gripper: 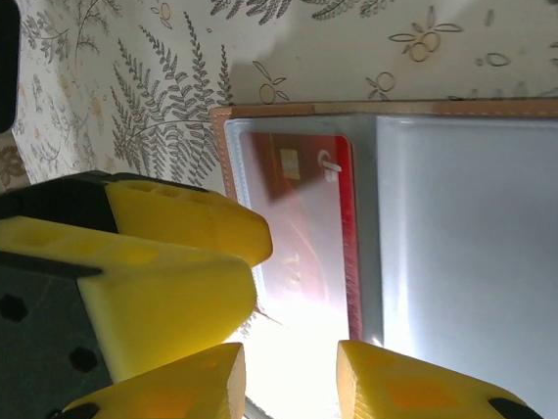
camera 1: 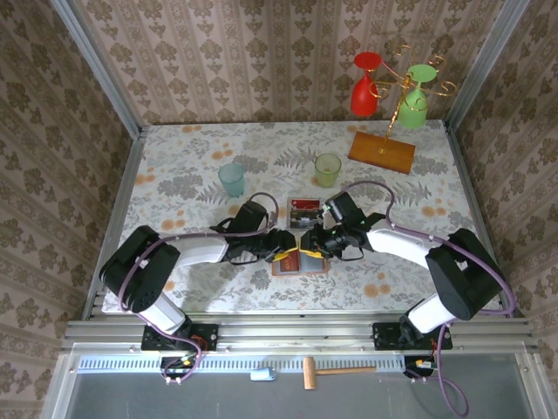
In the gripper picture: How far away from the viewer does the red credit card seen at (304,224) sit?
around 15.5 centimeters

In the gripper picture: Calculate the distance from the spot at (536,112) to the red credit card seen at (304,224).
around 8.8 centimeters

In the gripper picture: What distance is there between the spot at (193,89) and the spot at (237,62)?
around 3.8 centimeters

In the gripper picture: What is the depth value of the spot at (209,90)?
around 17.6 centimeters

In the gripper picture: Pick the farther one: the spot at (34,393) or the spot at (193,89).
the spot at (193,89)

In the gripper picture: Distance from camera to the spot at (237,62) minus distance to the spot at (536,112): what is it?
around 6.8 centimeters

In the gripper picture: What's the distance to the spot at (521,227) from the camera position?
around 9.7 centimeters

